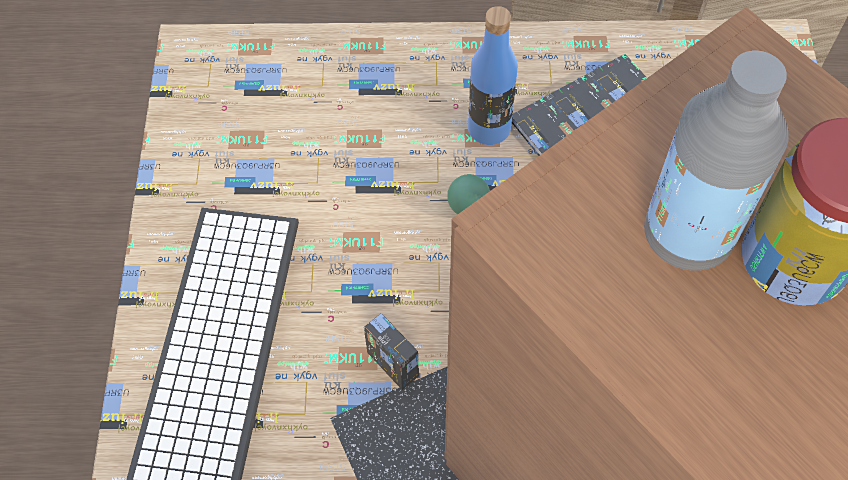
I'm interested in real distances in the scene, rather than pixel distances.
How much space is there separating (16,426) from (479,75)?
1.428 meters

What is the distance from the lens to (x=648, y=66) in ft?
4.944

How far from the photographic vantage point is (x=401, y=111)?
147.2 cm

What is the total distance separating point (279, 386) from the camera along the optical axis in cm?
127.7

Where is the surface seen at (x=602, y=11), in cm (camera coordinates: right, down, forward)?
(38.4, -49.2, 225.8)

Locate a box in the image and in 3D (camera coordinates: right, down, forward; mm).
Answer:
[391, 351], at (-38, 129, 1211)

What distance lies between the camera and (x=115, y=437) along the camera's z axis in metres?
1.247

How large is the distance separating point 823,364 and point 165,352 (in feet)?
2.738

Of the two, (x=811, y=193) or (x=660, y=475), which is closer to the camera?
(x=811, y=193)

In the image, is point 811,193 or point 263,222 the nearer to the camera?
point 811,193

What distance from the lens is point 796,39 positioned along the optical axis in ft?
5.015

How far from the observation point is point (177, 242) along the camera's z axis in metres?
1.374

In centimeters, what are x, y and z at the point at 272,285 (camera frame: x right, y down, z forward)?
(-19.2, 5.8, 132.7)

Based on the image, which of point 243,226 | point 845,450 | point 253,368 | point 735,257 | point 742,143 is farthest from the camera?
point 243,226

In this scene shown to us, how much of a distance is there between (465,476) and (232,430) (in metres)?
0.280

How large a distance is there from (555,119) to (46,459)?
53.91 inches

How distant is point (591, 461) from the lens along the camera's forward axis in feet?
2.592

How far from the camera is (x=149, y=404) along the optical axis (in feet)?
4.108
